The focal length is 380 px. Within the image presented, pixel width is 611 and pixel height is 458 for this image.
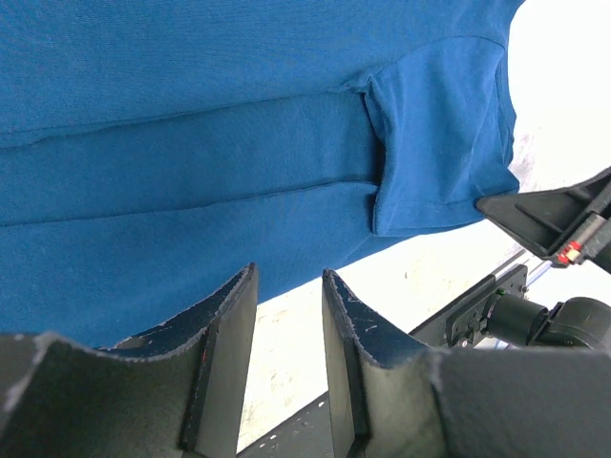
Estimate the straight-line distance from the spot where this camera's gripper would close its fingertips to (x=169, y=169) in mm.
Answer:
100

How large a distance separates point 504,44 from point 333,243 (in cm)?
26.5

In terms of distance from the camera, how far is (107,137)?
0.593 ft

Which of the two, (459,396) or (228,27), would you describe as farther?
(228,27)

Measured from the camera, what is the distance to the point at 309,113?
0.25m

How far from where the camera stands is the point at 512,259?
52.8 centimetres

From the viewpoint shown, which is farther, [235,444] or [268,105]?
[268,105]

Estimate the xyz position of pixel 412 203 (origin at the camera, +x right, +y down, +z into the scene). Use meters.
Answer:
(0.093, -0.024, 0.318)

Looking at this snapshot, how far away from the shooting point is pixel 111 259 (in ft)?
0.63

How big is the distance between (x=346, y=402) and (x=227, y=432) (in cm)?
4.8

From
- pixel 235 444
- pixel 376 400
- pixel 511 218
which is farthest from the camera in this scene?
pixel 511 218

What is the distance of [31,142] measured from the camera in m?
0.16

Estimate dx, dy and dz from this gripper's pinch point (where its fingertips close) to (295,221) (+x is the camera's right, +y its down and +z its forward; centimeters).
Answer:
(0.0, -2.4, 11.2)

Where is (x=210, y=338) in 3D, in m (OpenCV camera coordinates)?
(-0.020, 0.023, 0.081)

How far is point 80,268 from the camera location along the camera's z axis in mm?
184

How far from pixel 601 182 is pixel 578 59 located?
297 millimetres

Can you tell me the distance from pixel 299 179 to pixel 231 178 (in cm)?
5.1

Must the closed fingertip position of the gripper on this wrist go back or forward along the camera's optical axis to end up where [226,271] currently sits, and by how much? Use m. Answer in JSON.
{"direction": "forward", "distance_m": 0.088}

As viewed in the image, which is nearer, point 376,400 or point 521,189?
point 376,400

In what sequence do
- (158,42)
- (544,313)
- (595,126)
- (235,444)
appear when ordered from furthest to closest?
(595,126) → (544,313) → (158,42) → (235,444)

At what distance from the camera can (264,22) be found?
0.708 feet

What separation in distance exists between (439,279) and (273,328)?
0.22m

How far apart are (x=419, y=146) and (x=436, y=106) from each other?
3.8cm

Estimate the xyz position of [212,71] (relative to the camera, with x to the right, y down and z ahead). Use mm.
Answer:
(-50, -88, 205)

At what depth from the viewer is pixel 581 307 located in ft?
1.41

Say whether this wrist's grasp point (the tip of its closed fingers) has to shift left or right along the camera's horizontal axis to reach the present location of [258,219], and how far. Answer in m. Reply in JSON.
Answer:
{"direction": "left", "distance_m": 0.024}

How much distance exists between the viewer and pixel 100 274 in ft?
0.63
